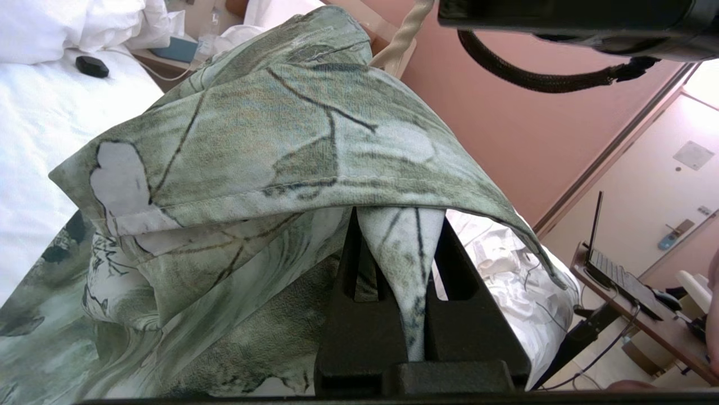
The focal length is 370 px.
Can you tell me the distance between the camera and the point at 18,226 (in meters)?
0.429

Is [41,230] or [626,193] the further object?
[626,193]

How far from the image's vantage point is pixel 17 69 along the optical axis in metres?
0.677

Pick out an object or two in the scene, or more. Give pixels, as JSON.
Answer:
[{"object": "shirt", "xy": [269, 140]}]

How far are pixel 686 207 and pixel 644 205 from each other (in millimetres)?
279

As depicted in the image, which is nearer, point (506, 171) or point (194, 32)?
point (194, 32)

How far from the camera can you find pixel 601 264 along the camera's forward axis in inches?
45.03

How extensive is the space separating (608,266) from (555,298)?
0.658 feet

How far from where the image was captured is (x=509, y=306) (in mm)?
995

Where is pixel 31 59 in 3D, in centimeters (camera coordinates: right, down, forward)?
(-64.4, -29.1, 70.5)

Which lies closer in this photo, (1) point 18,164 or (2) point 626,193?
(1) point 18,164

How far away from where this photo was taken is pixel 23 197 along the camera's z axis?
1.527 feet

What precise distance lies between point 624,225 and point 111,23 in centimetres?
371.2

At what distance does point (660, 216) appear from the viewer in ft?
9.705

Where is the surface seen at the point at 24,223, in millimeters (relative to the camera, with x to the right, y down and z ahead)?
(-409, 18, 437)

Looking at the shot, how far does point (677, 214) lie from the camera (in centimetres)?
291.7

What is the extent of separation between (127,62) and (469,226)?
106.7 cm

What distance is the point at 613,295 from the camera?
1.002m
